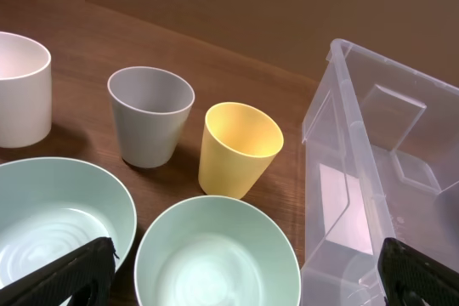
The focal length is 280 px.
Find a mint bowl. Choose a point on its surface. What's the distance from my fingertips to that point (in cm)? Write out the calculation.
Where the fingertips would meet: at (246, 251), depth ≈ 9.5 cm
Mint bowl: at (217, 255), depth ≈ 24.6 cm
Forward = object depth - fingertip depth = 24.6 - 9.5 = 15.1 cm
Right of the fingertips ≈ -2.7 cm
Down from the fingertips ≈ 5.7 cm
Distance = sqrt(forward^2 + right^2 + down^2) = sqrt(15.1^2 + (-2.7)^2 + 5.7^2) = 16.4 cm
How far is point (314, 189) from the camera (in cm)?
31.7
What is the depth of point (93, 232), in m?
0.23
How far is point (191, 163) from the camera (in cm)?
31.7
